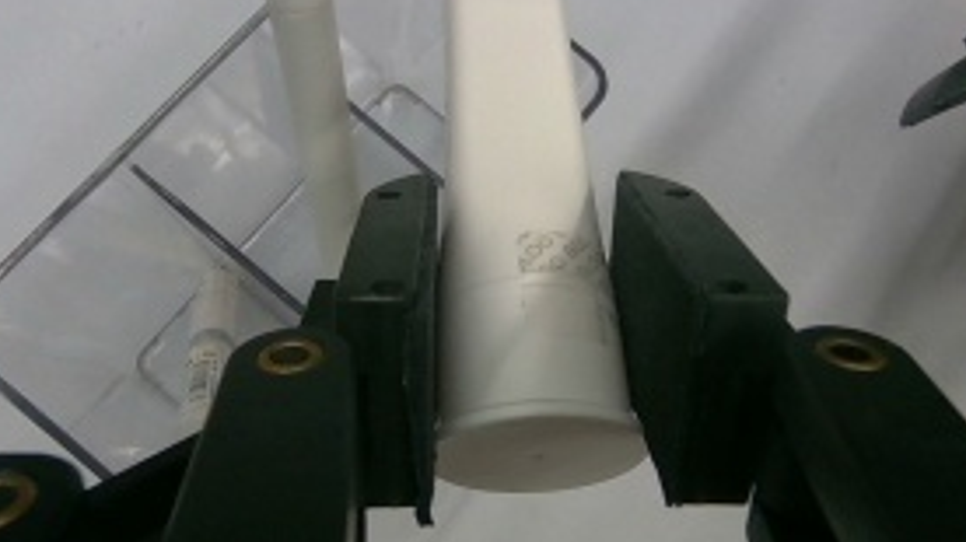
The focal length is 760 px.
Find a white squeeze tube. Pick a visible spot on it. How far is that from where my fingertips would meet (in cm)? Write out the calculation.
Where the fingertips would meet: pixel (506, 240), depth ≈ 10.8 cm
White squeeze tube: pixel (309, 36), depth ≈ 14.3 cm
Forward = object depth − fingertip depth = 14.3 − 10.8 = 3.5 cm
Right of the fingertips ≈ -3.5 cm
Down from the fingertips ≈ -4.0 cm
Straight-line distance = √(forward² + right² + down²) = √(3.5² + (-3.5)² + (-4.0)²) = 6.4 cm
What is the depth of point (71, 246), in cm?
14.3
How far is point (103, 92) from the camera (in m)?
0.243
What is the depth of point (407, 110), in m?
0.255
